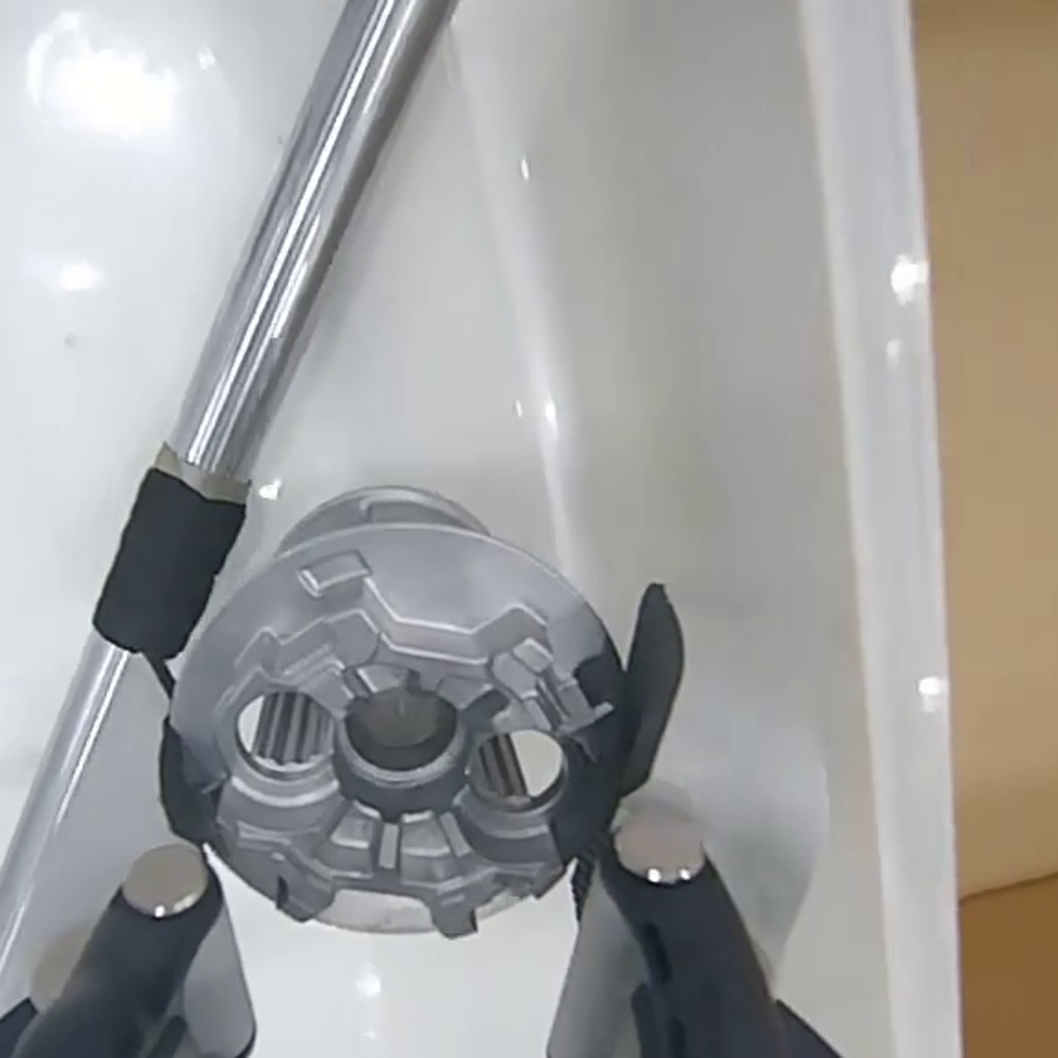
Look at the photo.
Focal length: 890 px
Estimate depth: the long steel rod at (x=291, y=254). Use millimeters. No need to be exact. Leave out the unit.
152

How much is the width of the ribbed cylindrical hub at (x=373, y=678), in millimeters? No need to be exact. Leave out the unit.
54

Give the depth of the ribbed cylindrical hub at (x=373, y=678) relative to the camera. Use millimeters. No need to be exact. Leave out the unit.
106

